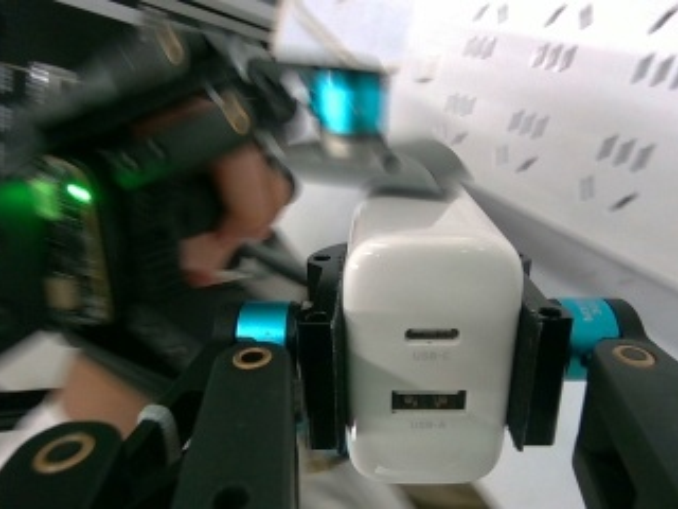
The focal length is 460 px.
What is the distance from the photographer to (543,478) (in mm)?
185

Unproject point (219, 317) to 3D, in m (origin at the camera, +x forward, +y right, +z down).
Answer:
(0.087, -0.022, 0.012)

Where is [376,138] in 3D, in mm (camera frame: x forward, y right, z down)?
(92, 8, -23)

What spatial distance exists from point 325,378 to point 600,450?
1.76 inches

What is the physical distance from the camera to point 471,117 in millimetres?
199

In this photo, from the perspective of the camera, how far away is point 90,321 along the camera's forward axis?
5.24 inches

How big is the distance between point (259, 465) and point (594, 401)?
5.1 centimetres

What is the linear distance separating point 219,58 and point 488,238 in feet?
0.238

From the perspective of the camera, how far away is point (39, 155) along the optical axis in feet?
0.400

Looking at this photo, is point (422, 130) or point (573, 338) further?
point (422, 130)

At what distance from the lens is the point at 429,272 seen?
2.90 inches

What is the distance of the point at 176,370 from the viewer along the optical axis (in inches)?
5.29

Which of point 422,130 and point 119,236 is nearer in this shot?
point 119,236

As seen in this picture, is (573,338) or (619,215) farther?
(619,215)

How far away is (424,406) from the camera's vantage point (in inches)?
3.21

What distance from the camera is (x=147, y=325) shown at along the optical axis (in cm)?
12.9

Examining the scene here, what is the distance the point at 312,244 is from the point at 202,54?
28.8 centimetres

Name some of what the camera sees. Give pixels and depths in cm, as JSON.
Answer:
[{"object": "white USB charger", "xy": [426, 350], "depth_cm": 7.8}]
